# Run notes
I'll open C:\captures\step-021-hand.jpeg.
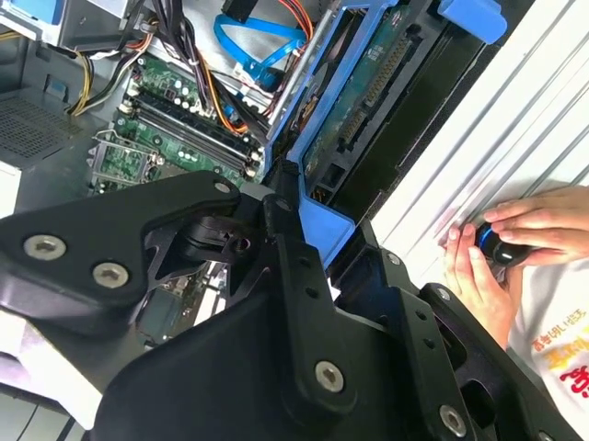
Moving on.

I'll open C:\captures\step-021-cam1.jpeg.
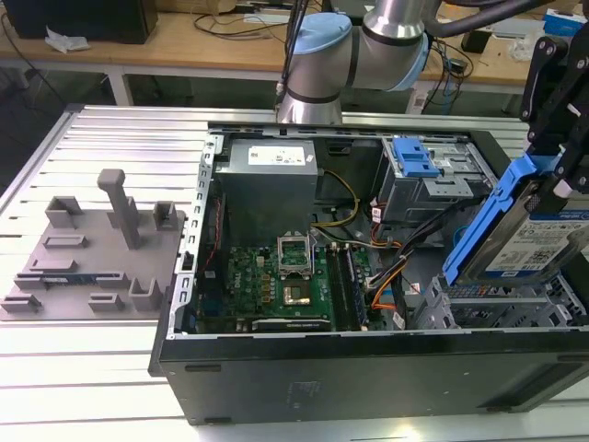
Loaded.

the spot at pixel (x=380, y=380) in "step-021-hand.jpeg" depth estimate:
7.5 cm.
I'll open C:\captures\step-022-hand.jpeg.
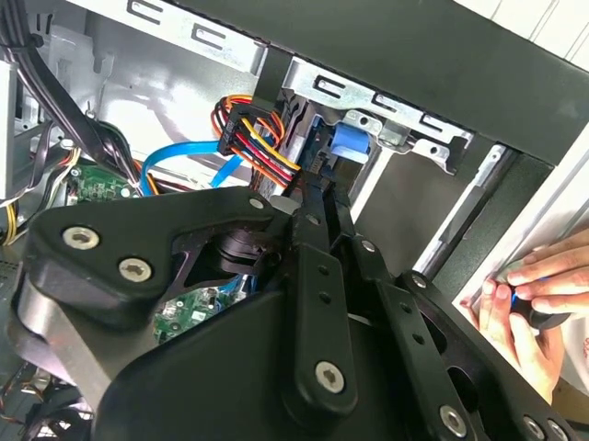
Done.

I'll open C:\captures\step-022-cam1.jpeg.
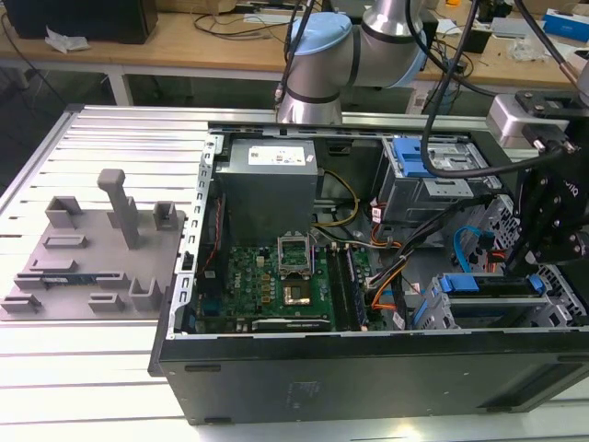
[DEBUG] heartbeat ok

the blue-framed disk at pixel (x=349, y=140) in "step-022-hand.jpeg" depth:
15.9 cm.
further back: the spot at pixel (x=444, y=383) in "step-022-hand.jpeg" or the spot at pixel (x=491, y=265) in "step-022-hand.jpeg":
The spot at pixel (x=491, y=265) in "step-022-hand.jpeg".
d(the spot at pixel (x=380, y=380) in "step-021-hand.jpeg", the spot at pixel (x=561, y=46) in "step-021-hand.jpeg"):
45.7 cm.
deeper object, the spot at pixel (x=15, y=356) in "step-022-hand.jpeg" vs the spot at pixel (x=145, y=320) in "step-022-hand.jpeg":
The spot at pixel (x=15, y=356) in "step-022-hand.jpeg".
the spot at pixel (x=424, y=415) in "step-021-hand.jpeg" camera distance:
6.5 cm.
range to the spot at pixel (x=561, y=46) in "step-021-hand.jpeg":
37.9 cm.
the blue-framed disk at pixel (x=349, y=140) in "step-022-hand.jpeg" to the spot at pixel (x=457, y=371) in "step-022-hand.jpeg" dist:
9.9 cm.
